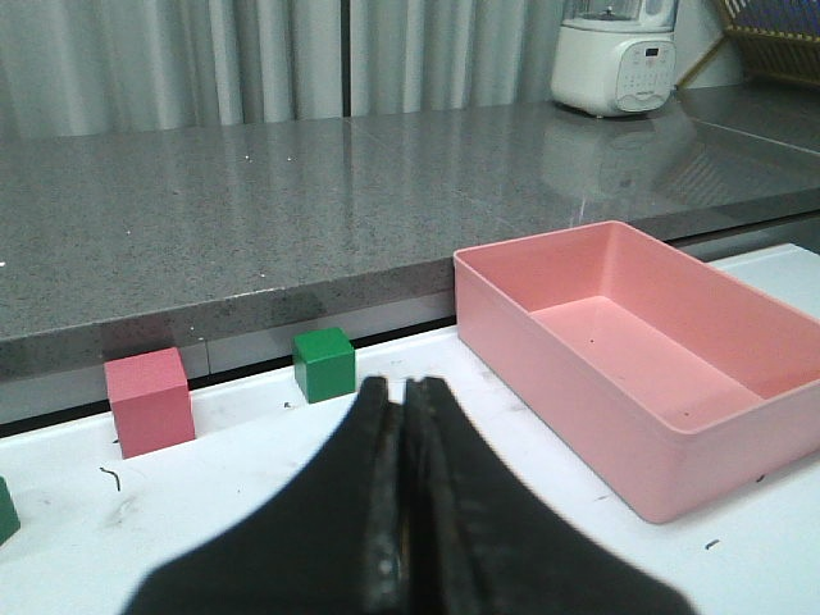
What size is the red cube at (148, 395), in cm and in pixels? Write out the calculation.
Physical size ~ 8.0 cm
Edges: (140, 356), (160, 447)
Size in pixels = sqrt((160 - 140)**2 + (447 - 356)**2) = 93 px
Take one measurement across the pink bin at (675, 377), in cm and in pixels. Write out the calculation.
Physical size ~ 31.7 cm
Edges: (543, 235), (778, 467)
Size in pixels = sqrt((778 - 543)**2 + (467 - 235)**2) = 330 px
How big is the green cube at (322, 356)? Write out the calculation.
Physical size ~ 6.5 cm
Edges: (318, 331), (331, 398)
Size in pixels = sqrt((331 - 318)**2 + (398 - 331)**2) = 68 px
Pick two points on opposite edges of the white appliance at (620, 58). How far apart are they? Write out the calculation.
Physical size ~ 22.4 cm
Edges: (556, 58), (674, 58)
Size in pixels = 674 - 556 = 118 px
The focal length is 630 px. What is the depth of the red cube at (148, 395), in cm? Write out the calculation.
Depth = focal length * physical size / size in pixels = 630 * 8.0 / 93 = 54.2 cm
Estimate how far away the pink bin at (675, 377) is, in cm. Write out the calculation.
Depth = focal length * physical size / size in pixels = 630 * 31.7 / 330 = 60.5 cm
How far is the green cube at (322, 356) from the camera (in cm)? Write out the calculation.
Depth = focal length * physical size / size in pixels = 630 * 6.5 / 68 = 60.2 cm
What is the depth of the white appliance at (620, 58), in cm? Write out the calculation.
Depth = focal length * physical size / size in pixels = 630 * 22.4 / 118 = 119.6 cm
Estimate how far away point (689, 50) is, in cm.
157.4
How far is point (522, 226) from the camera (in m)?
0.77
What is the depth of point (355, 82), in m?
1.22
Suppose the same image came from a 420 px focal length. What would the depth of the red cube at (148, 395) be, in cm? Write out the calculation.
Depth = focal length * physical size / size in pixels = 420 * 8.0 / 93 = 36.1 cm
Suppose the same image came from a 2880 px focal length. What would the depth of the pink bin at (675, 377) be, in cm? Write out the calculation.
Depth = focal length * physical size / size in pixels = 2880 * 31.7 / 330 = 276.7 cm
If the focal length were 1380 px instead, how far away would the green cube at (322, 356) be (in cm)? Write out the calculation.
Depth = focal length * physical size / size in pixels = 1380 * 6.5 / 68 = 131.9 cm
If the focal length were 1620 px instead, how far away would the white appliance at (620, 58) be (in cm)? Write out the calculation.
Depth = focal length * physical size / size in pixels = 1620 * 22.4 / 118 = 307.5 cm
